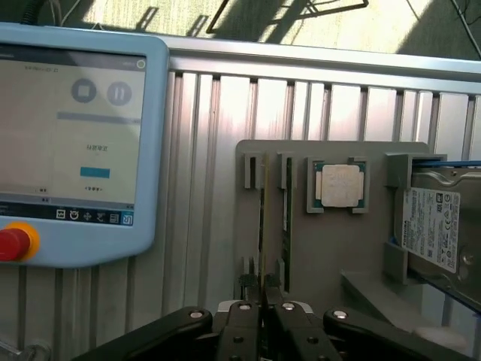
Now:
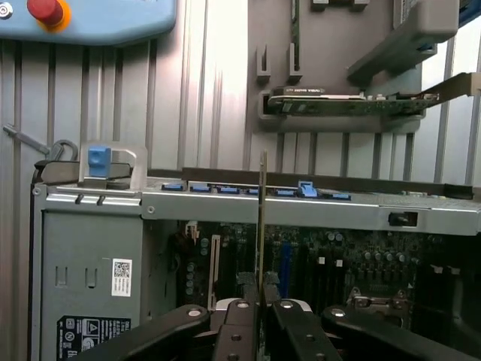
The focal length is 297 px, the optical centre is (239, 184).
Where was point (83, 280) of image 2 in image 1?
out of view
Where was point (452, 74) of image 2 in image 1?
hidden
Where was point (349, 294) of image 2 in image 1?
out of view
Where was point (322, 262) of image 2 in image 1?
out of view
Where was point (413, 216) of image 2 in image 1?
out of view
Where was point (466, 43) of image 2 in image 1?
hidden
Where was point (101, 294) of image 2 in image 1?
out of view
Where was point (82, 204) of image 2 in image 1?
out of view
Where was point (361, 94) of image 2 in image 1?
hidden
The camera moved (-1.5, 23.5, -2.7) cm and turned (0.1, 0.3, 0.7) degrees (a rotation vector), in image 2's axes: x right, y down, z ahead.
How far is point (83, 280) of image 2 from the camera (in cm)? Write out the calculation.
Same point in image 1: out of view, so can't triangulate
Estimated depth ≈ 19.8 cm
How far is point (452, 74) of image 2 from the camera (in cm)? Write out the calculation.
Same point in image 1: hidden, so can't triangulate
Estimated depth ≈ 35.8 cm
